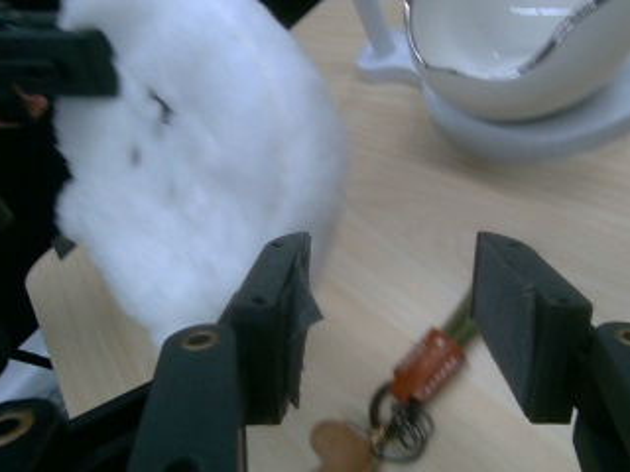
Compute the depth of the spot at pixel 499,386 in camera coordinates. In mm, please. about 195 mm
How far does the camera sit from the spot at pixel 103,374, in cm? about 32.4 cm
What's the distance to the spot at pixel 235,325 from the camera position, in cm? about 7.2 cm
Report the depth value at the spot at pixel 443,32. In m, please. about 0.266 m
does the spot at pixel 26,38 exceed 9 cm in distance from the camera yes
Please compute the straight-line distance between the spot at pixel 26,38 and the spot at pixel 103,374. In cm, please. about 23.9 cm
